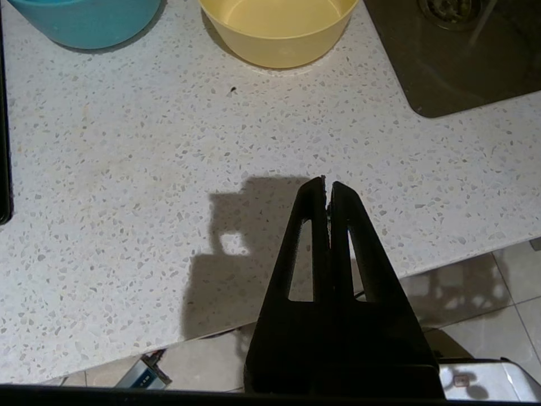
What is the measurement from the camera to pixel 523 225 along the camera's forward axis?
0.759 ft

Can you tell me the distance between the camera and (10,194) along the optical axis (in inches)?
10.32

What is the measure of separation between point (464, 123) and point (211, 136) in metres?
0.188

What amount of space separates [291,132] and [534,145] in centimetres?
17.9

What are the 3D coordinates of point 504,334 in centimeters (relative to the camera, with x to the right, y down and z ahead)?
(58.1, 32.7, 87.0)

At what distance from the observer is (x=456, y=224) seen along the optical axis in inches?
9.31

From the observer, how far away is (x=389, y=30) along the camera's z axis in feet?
0.954

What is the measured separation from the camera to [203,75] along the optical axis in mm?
289

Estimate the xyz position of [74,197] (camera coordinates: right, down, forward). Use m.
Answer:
(-0.136, -0.004, 0.259)

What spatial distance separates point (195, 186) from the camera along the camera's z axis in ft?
0.846

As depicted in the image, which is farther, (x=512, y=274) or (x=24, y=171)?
(x=512, y=274)

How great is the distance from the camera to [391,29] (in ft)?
0.955

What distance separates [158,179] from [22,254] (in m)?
0.100

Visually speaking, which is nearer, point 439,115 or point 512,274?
point 439,115

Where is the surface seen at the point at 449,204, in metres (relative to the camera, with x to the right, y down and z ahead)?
(0.121, 0.001, 0.242)

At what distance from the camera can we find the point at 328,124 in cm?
27.2

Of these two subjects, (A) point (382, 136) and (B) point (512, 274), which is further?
(B) point (512, 274)

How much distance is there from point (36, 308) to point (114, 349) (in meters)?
0.059

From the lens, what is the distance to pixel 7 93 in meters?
0.290

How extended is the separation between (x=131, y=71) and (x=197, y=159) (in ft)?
0.316

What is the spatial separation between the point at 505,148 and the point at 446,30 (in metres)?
0.107
